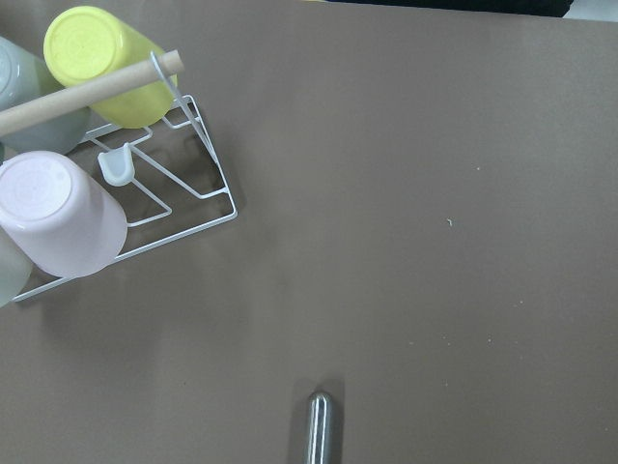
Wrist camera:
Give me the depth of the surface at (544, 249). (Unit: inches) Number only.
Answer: 17.3
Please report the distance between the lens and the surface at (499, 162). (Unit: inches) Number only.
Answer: 17.9
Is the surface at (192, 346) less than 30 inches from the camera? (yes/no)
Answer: Yes
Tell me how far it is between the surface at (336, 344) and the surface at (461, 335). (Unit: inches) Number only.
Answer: 4.7
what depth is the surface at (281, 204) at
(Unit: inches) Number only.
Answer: 17.4
